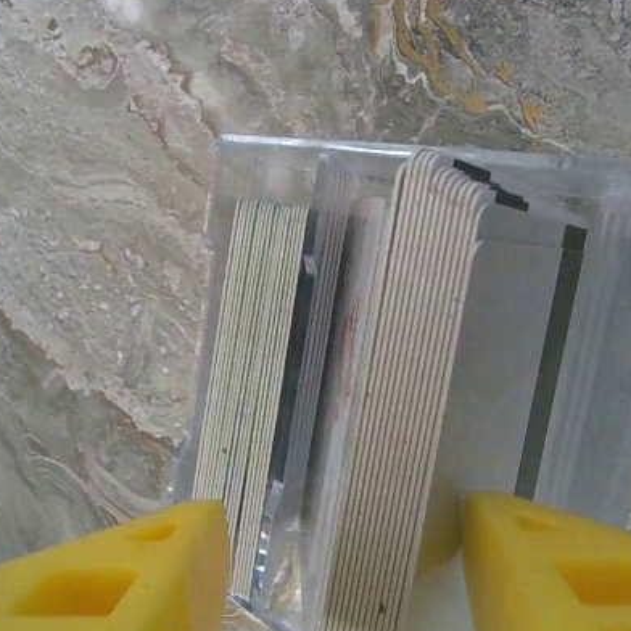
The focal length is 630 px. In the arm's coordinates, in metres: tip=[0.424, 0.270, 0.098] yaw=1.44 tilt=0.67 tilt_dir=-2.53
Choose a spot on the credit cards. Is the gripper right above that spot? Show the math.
Credit cards: at (383, 383)
Where the gripper would land: (345, 525)
Offset right in the picture: about 0.008 m
Offset up in the picture: about 0.021 m
Picture right, in the arm's axes = (cos(yaw), sin(yaw)) = (cos(1.44), sin(1.44)) = (0.130, 0.991)
Picture up, in the arm's axes = (-sin(yaw), cos(yaw)) = (-0.991, 0.130)
Move = offset right * picture right + offset up * picture up = 0.008 * (0.130, 0.991) + 0.021 * (-0.991, 0.130) = (-0.020, 0.011) m
Target = tip + move = (0.424, 0.270) + (-0.020, 0.011) = (0.404, 0.281) m
Distance to move = sqrt((-0.020)^2 + 0.011^2) = 0.023 m
Lined up (within 0.02 m)? 0.023 >= 0.02, so no
